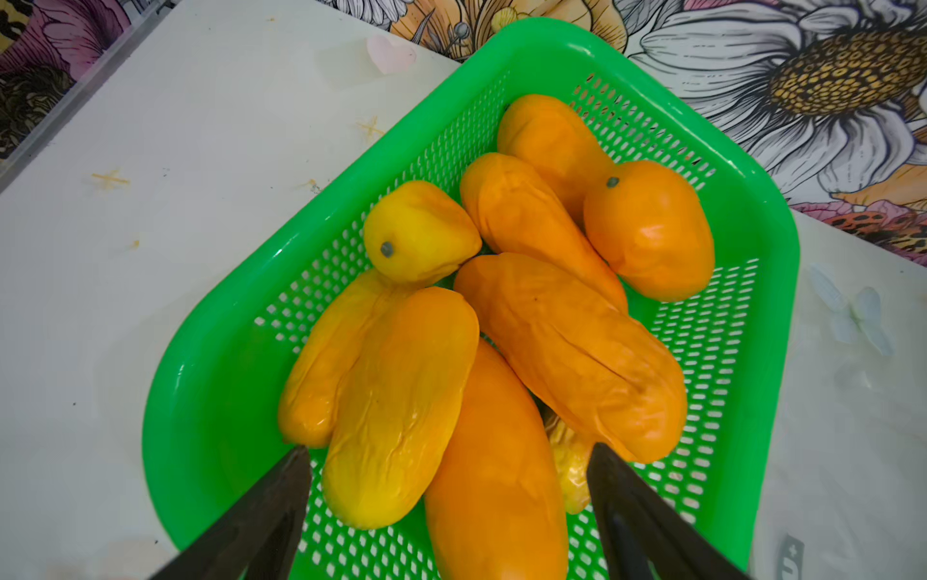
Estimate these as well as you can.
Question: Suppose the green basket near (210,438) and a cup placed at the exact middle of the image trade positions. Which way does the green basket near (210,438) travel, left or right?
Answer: Right.

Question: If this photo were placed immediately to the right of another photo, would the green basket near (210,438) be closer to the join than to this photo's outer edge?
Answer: Yes.

